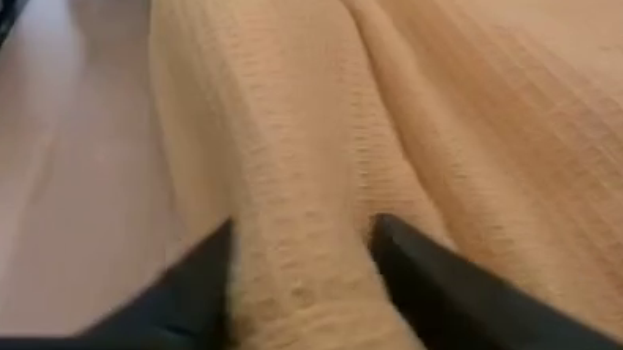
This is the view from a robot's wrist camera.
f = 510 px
How much further away from here is pixel (115, 107) than pixel (335, 202)? (in mm) 81
Need depth of pixel (532, 136) from the camera. (in mm) 124
Find the distance between pixel (603, 153) and the camera. (in mm) 117
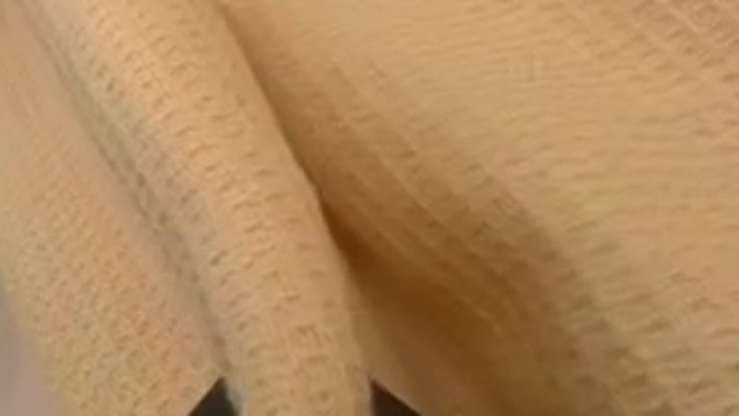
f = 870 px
Need depth of pixel (665, 283) from the camera. (in mm) 114
Find the distance between pixel (345, 108) and the camera. (in mm) 147
